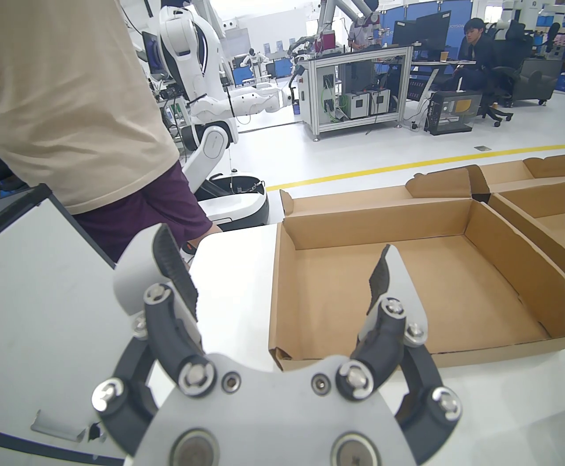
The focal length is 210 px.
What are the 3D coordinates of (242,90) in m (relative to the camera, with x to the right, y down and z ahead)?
(-0.160, -0.718, 1.017)

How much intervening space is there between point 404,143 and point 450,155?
0.513 m

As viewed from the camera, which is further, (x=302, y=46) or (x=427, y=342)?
(x=302, y=46)

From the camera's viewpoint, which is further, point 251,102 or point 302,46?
point 302,46

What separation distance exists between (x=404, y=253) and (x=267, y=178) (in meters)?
2.073

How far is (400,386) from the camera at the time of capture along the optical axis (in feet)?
0.688

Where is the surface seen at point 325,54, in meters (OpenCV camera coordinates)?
(0.612, -2.202, 2.453)

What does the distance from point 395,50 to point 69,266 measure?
3.426m

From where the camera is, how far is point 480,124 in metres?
2.475

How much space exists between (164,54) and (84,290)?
38.76 inches

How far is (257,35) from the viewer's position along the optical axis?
4.114 m

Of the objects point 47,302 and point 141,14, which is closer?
point 47,302

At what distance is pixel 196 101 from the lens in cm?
93.1

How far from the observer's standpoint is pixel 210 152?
1.218 metres

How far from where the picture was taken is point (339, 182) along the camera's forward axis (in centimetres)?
198.2

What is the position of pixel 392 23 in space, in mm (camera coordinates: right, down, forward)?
(1796, -3267, 2949)

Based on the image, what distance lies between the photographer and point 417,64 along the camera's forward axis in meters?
2.284

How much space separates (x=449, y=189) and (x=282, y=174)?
6.624 ft

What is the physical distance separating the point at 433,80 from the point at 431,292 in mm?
3413

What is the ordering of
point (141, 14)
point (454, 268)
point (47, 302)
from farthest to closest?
point (141, 14) → point (47, 302) → point (454, 268)

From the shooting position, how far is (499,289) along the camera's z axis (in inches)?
10.29

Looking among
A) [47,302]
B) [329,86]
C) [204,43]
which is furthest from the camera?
[329,86]

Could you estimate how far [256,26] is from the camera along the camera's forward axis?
4016 millimetres
